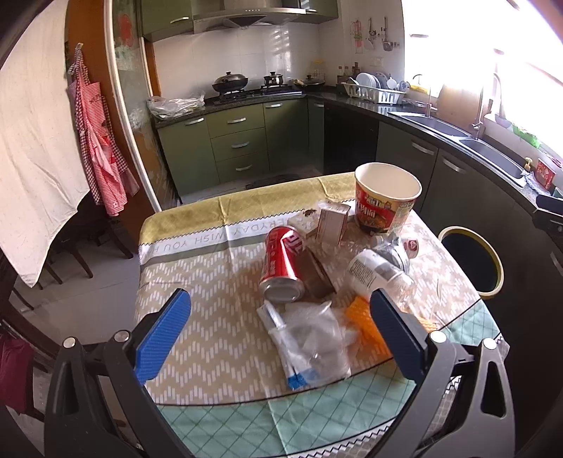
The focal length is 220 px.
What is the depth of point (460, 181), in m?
0.625
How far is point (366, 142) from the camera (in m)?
1.153
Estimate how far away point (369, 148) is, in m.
1.150
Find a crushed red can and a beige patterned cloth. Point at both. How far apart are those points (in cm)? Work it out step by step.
Crushed red can: pixel (280, 283), depth ~ 27.7 cm
Beige patterned cloth: pixel (223, 358), depth ~ 25.3 cm
Difference across the image ~ 13.1 cm
Depth difference = 27.7 - 25.3 = 2.4 cm
Distance = sqrt(difference across the image**2 + depth difference**2) = sqrt(13.1**2 + 2.4**2) = 13.3 cm
